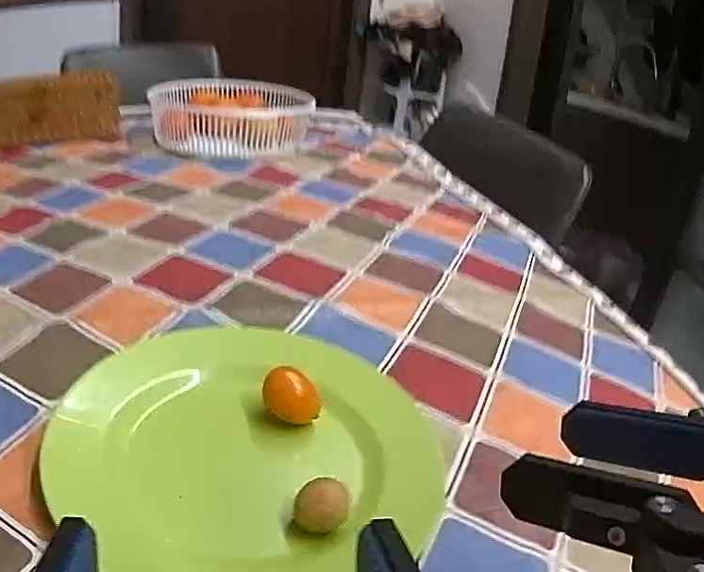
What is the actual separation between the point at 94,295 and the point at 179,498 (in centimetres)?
23.0

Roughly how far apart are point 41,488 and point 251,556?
4.75 inches

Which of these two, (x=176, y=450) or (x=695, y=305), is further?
(x=695, y=305)

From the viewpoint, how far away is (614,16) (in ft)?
8.190

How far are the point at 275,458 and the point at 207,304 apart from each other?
0.578ft

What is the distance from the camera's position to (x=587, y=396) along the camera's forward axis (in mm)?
439

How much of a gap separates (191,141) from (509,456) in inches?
25.73

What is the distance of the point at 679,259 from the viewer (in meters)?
1.397

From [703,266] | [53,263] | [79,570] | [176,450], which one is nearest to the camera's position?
[79,570]

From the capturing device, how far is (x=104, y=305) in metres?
0.429

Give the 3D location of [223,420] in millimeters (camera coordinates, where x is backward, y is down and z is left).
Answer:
(-330, 79, 75)

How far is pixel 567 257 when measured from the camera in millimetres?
2150

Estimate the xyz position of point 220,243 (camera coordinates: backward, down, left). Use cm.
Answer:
(-55.5, -4.3, 12.6)

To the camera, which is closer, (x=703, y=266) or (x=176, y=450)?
(x=176, y=450)

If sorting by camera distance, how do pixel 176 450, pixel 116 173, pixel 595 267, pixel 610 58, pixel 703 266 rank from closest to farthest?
pixel 176 450 < pixel 116 173 < pixel 703 266 < pixel 595 267 < pixel 610 58

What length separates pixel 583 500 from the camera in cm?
13.1

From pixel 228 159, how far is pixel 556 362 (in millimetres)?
531

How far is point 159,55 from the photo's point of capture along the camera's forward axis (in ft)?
3.909

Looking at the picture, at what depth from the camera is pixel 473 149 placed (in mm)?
885

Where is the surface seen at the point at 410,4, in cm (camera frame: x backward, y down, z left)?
(-222.0, -117.2, -29.3)

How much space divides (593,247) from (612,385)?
6.590ft

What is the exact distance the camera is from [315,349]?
38.8 cm

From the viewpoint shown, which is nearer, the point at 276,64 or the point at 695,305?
the point at 695,305
